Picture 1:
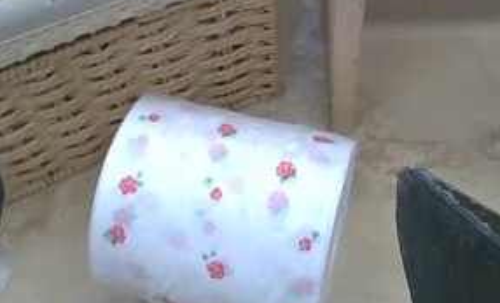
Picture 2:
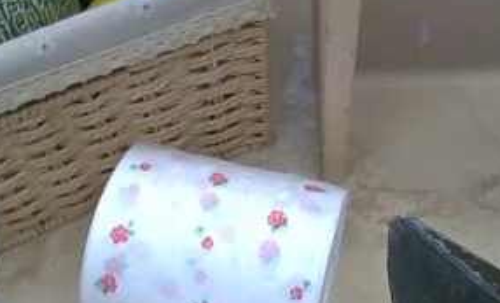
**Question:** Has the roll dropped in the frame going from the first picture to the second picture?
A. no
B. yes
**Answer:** B

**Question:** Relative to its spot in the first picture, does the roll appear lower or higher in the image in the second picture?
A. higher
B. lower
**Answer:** B

